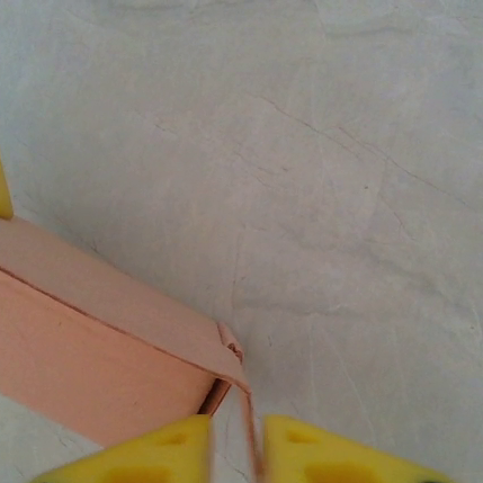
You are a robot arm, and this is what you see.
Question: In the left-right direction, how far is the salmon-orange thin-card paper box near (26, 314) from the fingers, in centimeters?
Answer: left by 5.5 centimeters

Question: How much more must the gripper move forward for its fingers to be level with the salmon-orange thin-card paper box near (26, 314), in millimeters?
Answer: 31 millimeters

